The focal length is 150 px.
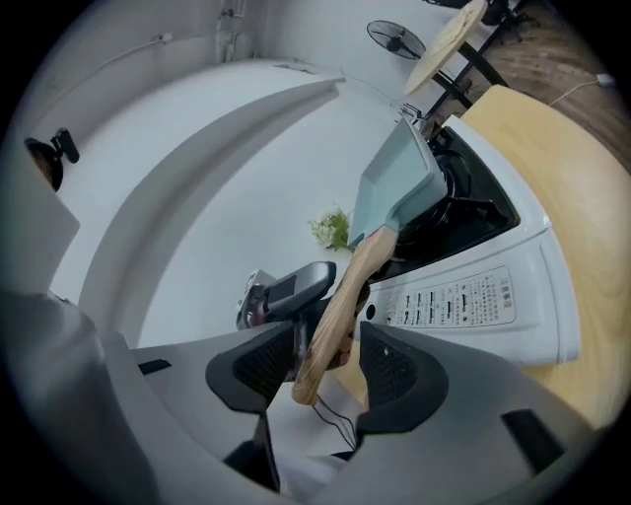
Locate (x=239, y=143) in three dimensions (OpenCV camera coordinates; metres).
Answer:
(-0.397, -0.520, 0.580)

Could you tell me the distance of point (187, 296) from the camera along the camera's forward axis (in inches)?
13.18

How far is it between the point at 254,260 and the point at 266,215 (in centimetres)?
16.7

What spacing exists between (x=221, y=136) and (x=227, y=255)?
0.528m

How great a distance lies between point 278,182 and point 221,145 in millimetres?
338

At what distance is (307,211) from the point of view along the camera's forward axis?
54.9 cm

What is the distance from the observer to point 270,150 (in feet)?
2.025

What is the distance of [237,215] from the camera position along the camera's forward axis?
0.463 metres

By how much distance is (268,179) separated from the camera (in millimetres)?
554

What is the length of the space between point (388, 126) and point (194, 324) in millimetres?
2030

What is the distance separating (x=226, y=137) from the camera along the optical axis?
50.8 cm

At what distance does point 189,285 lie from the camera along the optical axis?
0.346 meters

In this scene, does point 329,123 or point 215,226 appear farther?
point 329,123

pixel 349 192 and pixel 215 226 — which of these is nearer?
pixel 215 226

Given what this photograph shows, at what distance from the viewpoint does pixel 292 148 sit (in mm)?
663

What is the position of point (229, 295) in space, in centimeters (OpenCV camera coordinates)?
(-26.0, 12.8, 37.6)

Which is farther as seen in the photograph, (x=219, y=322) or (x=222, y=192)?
(x=222, y=192)

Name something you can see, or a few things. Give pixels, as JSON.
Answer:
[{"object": "stove", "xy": [474, 291]}, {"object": "pan", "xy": [400, 187]}, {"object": "handle", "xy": [339, 295]}]
